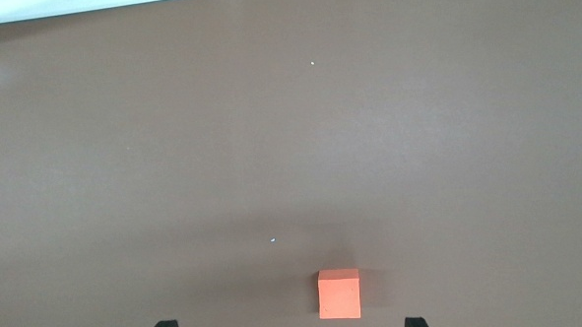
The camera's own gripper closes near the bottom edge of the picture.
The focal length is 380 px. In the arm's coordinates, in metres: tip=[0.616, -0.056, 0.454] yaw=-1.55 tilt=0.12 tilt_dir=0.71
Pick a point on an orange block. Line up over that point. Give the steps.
Orange block: pixel (338, 284)
Where the gripper would land: (329, 215)
Offset right in the picture ≈ 0.013 m
Offset up in the picture ≈ -0.097 m
Picture right, in the arm's axes = (cos(yaw), sin(yaw)) = (cos(-1.55), sin(-1.55)) = (0.021, -1.000)
Picture up, in the arm's axes = (-sin(yaw), cos(yaw)) = (1.000, 0.021)
Move = offset right × picture right + offset up × picture up = 0.013 × (0.021, -1.000) + (-0.097) × (1.000, 0.021) = (-0.097, -0.015) m
Goal = tip + move = (0.616, -0.056) + (-0.097, -0.015) = (0.519, -0.071) m
Length of the move = √((-0.097)² + (-0.015)²) = 0.098 m
Lined up before moving (within 0.02 m)? 0.098 ≥ 0.02, so no
